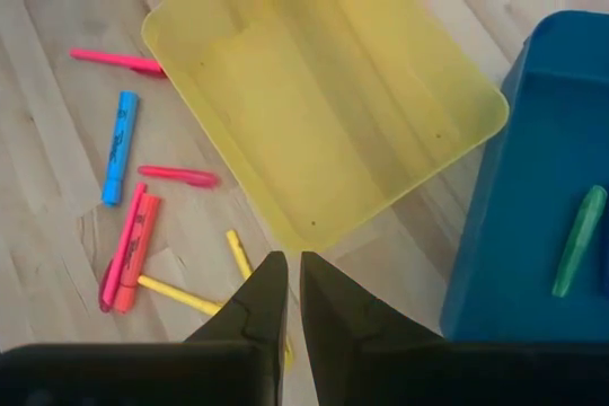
Operator: If you spun the picture half a turn, which of the green marker @ 592,208 or the blue marker @ 129,97 would sit lower in the frame?
Robot: the blue marker
Operator: Should an alarm that triggers when the blue marker @ 129,97 is right of the gripper in the camera view stay silent?
Robot: yes
Operator: If the camera image were mistakenly flipped horizontally, would the blue marker @ 129,97 appear to the left or right of the gripper?
Robot: right
Operator: To back off from the green marker @ 592,208, should the gripper head left or right in the camera's view?
Robot: left
Operator: Viewing the camera frame correctly, on which side of the gripper is the green marker @ 592,208, right or left?
Robot: right
